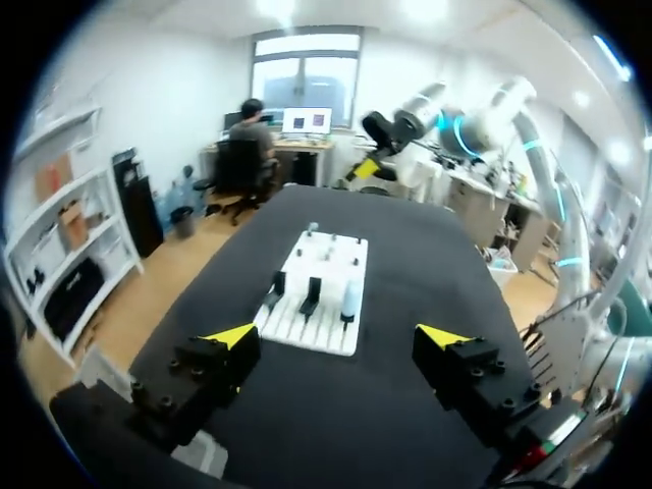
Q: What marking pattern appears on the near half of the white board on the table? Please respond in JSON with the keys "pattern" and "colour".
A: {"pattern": "parallel lines or slots", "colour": "dark"}
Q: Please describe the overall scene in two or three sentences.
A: The photograph shows a bright indoor workspace, with a dark-covered table in the foreground holding a white board and several small objects. A gripper with black and yellow jaws is visible at the lower edge, and a pale robot arm with glowing blue rings stands on the right. In the background, a person sits at a desk with a lit monitor in front of a window.
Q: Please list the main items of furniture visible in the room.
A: Tables, shelving unit, desk, office chair
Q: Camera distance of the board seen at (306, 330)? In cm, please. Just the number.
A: 29
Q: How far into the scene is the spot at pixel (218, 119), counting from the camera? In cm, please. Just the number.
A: 215
